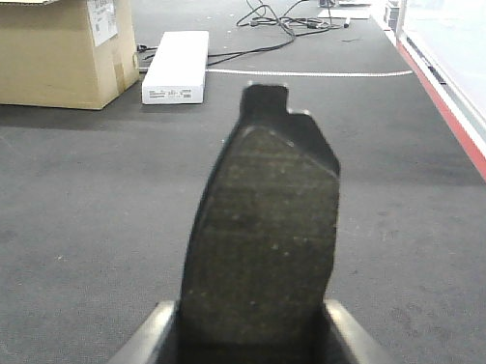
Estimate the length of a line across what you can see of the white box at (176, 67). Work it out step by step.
Physical size ~ 13.8 cm
Endpoints: (149, 67), (205, 67)
Apparent size = 205 - 149 = 56 px
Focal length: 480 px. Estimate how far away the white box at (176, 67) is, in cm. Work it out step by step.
Distance from the camera = focal length * physical size / apparent size = 480 * 13.8 / 56 = 118.3 cm
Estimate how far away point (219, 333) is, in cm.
11.8
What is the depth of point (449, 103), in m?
1.10
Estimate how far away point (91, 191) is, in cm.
75.5
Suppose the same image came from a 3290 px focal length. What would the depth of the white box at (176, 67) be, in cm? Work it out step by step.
Distance from the camera = focal length * physical size / apparent size = 3290 * 13.8 / 56 = 810.8 cm
